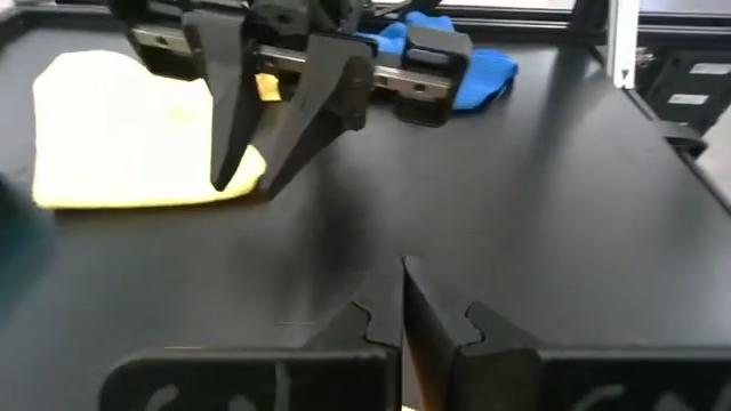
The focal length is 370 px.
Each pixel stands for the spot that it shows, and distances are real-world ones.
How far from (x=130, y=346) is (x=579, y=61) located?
50.2 cm

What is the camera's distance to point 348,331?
6.2 centimetres

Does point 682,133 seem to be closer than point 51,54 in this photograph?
Yes

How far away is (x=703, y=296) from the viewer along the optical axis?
21.3cm

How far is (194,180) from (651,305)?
0.297 metres

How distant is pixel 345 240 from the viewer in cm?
24.1

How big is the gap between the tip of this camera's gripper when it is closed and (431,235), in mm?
139

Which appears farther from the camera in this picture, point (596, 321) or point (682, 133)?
point (682, 133)

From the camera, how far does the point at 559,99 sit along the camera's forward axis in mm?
366

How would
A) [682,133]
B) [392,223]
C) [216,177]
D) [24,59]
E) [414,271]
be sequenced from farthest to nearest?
[24,59] > [682,133] > [392,223] > [216,177] > [414,271]

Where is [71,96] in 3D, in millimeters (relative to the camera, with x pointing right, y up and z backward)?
(-216, 82, -266)

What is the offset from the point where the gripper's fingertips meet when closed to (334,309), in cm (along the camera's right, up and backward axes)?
(-2.9, -3.7, -9.7)

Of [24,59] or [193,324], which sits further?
[24,59]

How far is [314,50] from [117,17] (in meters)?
0.101

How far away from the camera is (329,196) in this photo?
26.9 centimetres

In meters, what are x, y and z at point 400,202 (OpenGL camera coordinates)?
(0.023, 0.005, -0.266)

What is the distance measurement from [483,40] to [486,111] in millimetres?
166

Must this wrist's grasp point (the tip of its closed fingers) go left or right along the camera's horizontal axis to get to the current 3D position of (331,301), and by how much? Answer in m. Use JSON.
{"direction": "left", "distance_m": 0.031}

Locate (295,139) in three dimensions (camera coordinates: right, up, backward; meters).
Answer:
(-0.033, 0.031, -0.166)

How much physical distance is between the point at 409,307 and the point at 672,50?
579mm

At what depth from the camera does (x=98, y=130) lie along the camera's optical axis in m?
0.258

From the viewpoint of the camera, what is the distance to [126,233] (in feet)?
0.799

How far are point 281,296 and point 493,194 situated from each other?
0.166m

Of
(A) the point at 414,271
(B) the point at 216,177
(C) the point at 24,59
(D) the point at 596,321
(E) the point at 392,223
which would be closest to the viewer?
(A) the point at 414,271

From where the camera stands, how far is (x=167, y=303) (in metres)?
0.208

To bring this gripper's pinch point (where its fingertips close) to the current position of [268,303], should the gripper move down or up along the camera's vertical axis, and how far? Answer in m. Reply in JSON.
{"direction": "down", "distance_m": 0.034}

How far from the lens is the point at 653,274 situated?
22.4 centimetres
